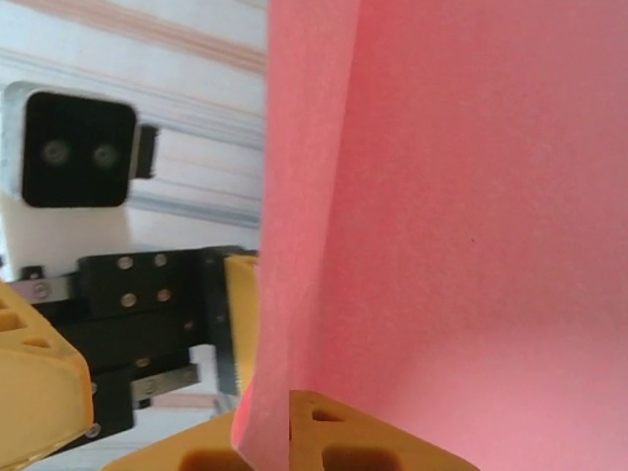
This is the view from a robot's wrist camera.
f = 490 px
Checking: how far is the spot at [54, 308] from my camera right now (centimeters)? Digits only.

17.7

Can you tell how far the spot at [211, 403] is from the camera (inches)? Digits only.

29.7

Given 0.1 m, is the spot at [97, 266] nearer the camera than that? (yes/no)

no

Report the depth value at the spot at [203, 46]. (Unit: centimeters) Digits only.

62.9

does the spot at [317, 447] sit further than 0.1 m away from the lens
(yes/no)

no

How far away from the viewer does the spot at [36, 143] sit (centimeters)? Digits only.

16.4

